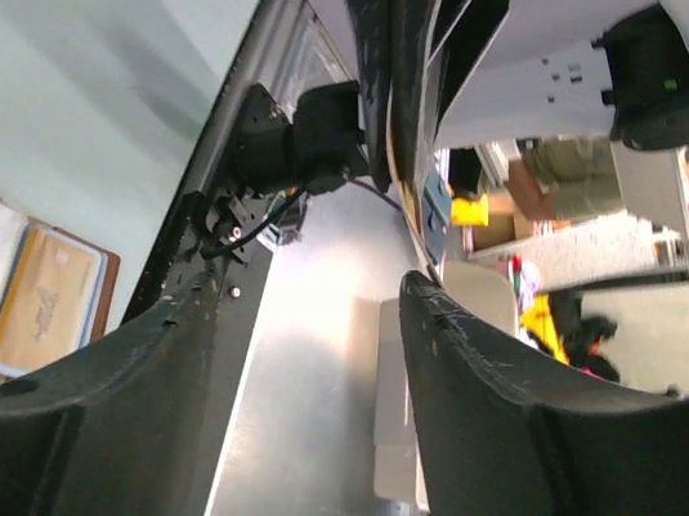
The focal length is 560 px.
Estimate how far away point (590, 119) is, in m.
0.403
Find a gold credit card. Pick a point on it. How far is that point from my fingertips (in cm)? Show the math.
Where the fingertips would meet: at (308, 279), depth ~ 14.9 cm
Gold credit card: at (50, 291), depth ~ 36.1 cm
Forward = object depth - fingertip depth = 36.1 - 14.9 = 21.2 cm
Right of the fingertips ~ -17.1 cm
Down from the fingertips ~ 3.6 cm
Distance = sqrt(forward**2 + right**2 + down**2) = sqrt(21.2**2 + (-17.1)**2 + 3.6**2) = 27.5 cm
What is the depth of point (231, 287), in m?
0.517
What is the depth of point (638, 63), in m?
0.397
